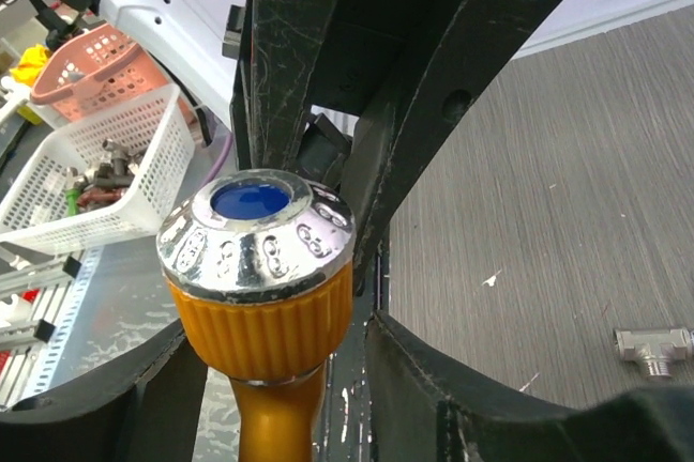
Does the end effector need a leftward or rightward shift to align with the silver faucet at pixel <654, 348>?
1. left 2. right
2
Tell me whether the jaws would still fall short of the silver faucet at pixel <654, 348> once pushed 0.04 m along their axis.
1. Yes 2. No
1
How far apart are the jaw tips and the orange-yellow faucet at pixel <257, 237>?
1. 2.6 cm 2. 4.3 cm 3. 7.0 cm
3
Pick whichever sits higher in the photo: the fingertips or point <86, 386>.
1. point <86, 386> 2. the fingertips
2
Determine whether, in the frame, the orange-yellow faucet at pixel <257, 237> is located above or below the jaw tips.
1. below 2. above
2
